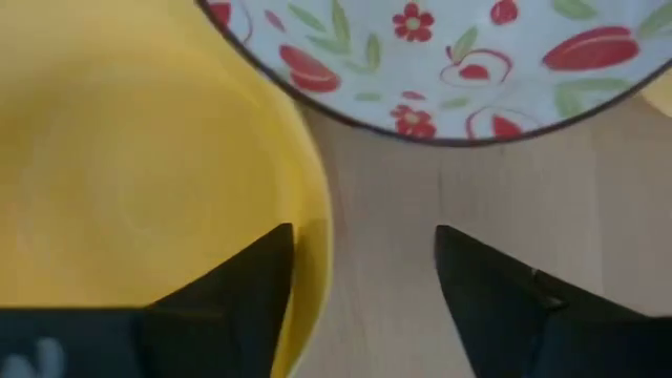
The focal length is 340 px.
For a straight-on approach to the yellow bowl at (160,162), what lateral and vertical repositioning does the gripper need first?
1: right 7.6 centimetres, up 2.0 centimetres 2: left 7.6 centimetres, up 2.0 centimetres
2
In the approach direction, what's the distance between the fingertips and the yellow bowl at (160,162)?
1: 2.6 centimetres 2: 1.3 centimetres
1
